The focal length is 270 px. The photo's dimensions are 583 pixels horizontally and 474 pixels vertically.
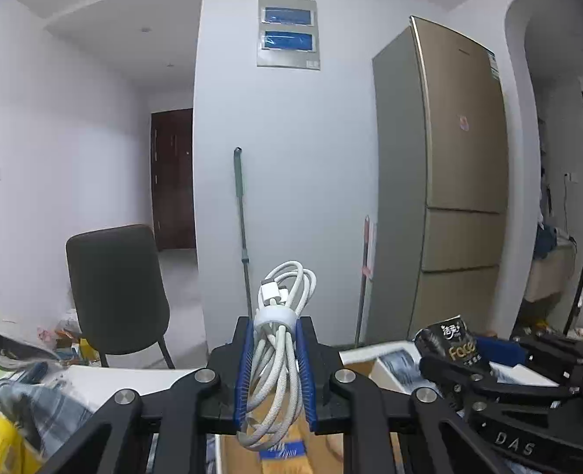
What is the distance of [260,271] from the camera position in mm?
1383

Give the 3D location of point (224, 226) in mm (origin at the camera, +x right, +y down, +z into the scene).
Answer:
(-332, -55, 1313)

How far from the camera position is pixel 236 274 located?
4.497 feet

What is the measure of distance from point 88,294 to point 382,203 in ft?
4.558

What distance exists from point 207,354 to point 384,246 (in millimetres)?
1262

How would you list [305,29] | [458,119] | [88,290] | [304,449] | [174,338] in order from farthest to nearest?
[174,338] → [305,29] → [458,119] → [88,290] → [304,449]

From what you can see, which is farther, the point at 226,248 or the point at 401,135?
the point at 226,248

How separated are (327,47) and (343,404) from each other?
156.8 cm

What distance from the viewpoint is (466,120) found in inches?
33.19

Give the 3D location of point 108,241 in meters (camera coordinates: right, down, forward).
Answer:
(-0.619, 0.006, 0.760)

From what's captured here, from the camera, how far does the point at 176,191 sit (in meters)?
3.650

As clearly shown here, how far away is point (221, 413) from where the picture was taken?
0.059 meters

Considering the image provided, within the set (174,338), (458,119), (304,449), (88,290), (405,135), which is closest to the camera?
(304,449)

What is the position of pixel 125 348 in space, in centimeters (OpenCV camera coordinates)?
(-68.8, 45.8, 88.7)

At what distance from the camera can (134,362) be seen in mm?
1362

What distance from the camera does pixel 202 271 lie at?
1342 mm

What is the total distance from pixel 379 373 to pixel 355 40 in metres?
1.574

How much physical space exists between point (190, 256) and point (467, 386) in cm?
388.1

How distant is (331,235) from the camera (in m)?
1.398

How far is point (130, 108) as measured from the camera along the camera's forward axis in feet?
8.832

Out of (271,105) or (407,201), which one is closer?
(407,201)

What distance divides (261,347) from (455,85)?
1187 millimetres
